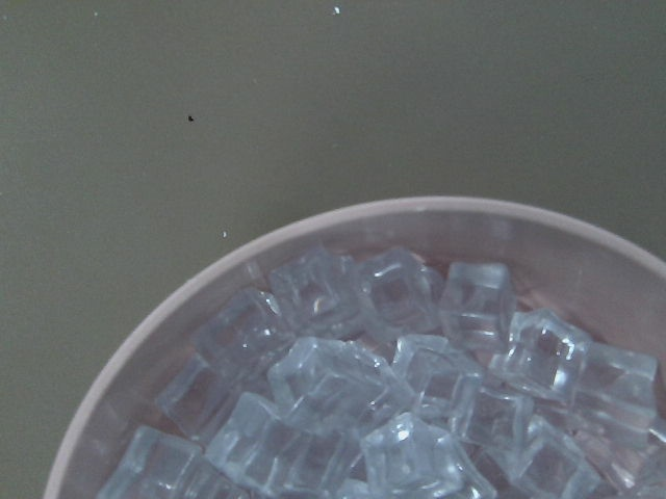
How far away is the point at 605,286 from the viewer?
0.139 meters

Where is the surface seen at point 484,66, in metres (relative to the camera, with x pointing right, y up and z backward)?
(0.067, 0.083, -0.216)

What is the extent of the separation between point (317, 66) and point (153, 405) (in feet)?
0.509

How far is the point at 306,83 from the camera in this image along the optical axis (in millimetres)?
217

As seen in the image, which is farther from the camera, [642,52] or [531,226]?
[642,52]

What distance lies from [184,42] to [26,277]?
12.7 centimetres

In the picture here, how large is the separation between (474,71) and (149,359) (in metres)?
0.179

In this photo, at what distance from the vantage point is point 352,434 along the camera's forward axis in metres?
0.159

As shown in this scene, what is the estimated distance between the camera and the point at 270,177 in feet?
0.711

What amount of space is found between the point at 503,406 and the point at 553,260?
55 millimetres

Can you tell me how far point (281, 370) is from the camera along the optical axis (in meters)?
0.152

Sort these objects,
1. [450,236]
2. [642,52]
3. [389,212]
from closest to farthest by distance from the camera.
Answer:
[389,212] → [450,236] → [642,52]

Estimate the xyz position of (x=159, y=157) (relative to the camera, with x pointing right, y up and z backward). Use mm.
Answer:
(-78, 43, -217)

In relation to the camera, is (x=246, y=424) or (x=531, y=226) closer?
(x=531, y=226)

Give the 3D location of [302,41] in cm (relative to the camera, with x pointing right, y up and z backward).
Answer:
(-1.4, 9.5, -21.7)

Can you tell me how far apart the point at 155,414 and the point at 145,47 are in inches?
6.31

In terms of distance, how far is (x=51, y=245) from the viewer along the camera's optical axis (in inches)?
8.55

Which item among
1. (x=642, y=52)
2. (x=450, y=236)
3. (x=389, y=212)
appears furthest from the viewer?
(x=642, y=52)

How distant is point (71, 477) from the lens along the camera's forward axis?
0.120m

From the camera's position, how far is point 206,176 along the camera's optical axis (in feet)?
0.711

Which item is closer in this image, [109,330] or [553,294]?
[553,294]

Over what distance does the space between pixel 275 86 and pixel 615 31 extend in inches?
6.09

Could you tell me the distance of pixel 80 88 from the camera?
21.7cm
